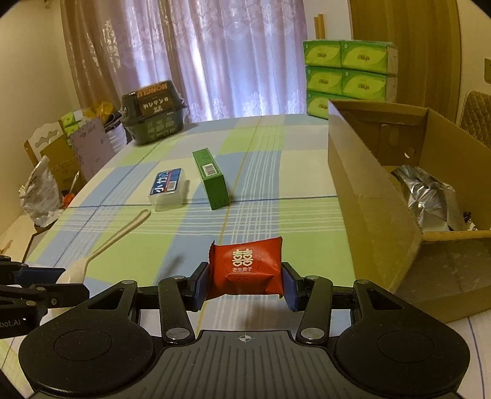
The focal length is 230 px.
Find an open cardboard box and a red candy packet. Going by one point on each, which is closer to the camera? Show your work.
Open cardboard box: at (368, 190), depth ≈ 18.0 cm
Red candy packet: at (245, 264), depth ≈ 13.7 cm
Comparison: 13.7 < 18.0
Closer: red candy packet
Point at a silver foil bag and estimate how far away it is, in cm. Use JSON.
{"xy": [430, 196], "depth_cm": 20.5}
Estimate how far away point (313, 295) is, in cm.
8.1
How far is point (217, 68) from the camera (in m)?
1.32
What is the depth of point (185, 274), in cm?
26.3
